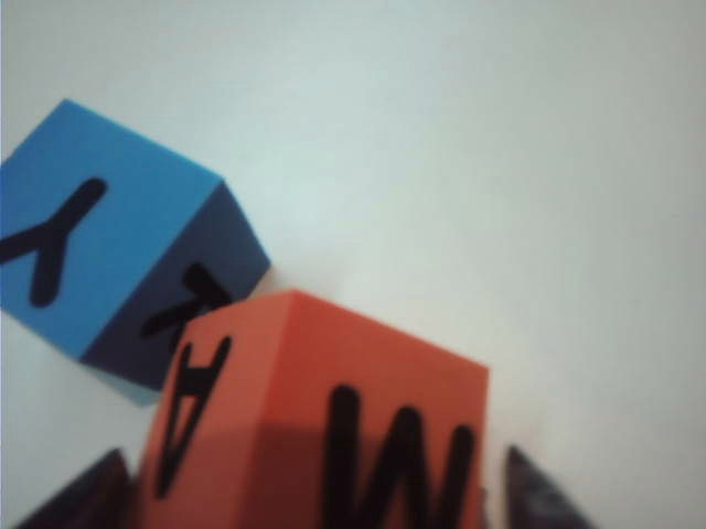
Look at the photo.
Along the gripper's pointing direction, the blue block at column 126, row 241 lies ahead of the fingertips by 3.2 centimeters.
Straight-line range from the fingertips to the orange block at column 307, row 416: 2.6 centimeters.
Relative to the jaws, the side-to-side position of the blue block at column 126, row 241 is 4.2 centimeters left.
